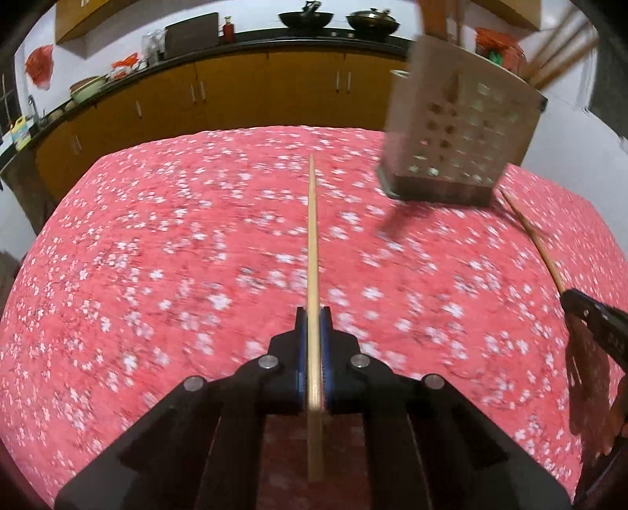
Tell me the distance from the camera to point [458, 280]. Give it in inches.
Answer:
5.8
Is the distance from the camera to point [302, 426] greater than the distance to point [159, 129]? Yes or no?
Answer:
no
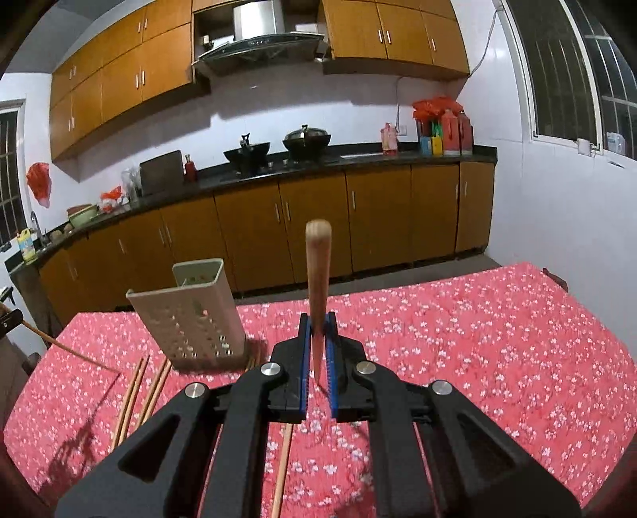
Tell me the distance from the camera to point [429, 177]. Give it in inches.
Answer:
53.5
